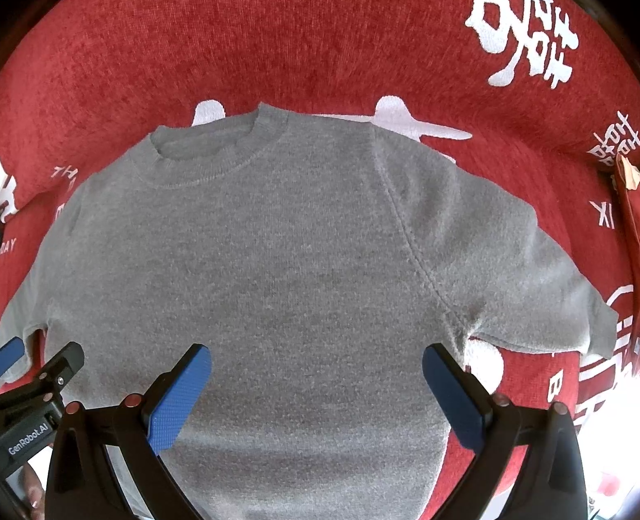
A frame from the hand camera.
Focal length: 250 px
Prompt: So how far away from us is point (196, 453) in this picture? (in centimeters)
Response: ~13.0 centimeters

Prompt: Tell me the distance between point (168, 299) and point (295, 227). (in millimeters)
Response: ~114 millimeters

